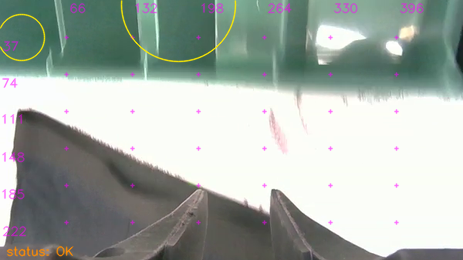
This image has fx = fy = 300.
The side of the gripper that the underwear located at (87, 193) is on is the left.
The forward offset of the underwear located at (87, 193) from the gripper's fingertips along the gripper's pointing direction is 7.6 cm.
